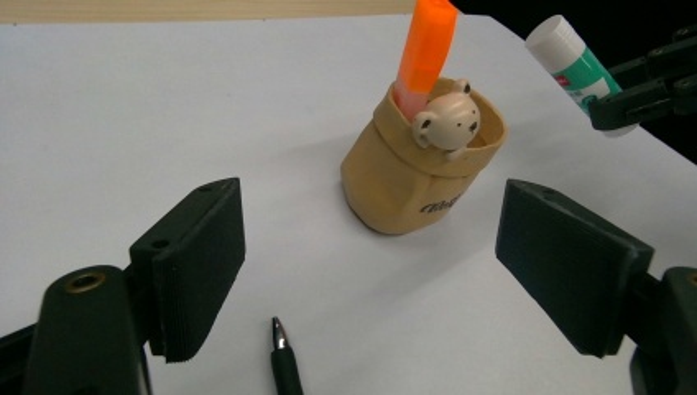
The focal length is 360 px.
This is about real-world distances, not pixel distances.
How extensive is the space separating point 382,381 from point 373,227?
8.7 centimetres

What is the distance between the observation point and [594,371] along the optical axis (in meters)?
0.21

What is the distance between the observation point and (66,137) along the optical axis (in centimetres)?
21.5

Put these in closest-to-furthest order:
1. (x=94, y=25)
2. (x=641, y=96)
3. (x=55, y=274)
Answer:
1. (x=55, y=274)
2. (x=641, y=96)
3. (x=94, y=25)

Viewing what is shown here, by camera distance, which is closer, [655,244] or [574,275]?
[574,275]

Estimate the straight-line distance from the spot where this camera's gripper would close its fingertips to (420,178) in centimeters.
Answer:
8.7

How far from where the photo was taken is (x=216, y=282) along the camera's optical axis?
0.08 m

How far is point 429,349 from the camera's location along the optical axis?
0.635 feet

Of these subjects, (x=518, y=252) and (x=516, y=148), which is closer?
(x=518, y=252)

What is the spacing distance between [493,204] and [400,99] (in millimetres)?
142

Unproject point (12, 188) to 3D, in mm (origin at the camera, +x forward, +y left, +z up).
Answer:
(186, 177, 5)

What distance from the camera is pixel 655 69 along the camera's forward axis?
0.25m

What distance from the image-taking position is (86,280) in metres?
0.07

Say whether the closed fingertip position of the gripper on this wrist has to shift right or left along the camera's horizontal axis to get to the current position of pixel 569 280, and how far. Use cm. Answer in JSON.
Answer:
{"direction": "right", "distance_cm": 4.1}

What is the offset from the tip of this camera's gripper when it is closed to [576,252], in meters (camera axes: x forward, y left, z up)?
(-0.035, -0.041, -0.005)

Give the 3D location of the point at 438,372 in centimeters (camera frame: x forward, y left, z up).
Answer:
(18.6, -4.7, -9.2)

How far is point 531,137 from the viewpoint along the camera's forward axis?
0.37 metres

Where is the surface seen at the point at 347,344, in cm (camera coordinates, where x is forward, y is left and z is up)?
(18.3, 0.0, -7.5)

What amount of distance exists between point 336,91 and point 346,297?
0.640 feet

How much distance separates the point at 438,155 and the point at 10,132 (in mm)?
244

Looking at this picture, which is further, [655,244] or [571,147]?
[571,147]

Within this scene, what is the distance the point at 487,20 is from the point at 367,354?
55.3 cm

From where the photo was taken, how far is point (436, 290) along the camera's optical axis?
8.59 inches

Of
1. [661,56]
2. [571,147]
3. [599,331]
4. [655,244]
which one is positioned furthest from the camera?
[571,147]

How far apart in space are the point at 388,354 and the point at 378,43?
33.5 centimetres

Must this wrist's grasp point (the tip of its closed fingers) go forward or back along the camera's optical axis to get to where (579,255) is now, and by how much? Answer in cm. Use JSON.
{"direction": "back", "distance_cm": 3.5}

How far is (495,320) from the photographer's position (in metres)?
0.22
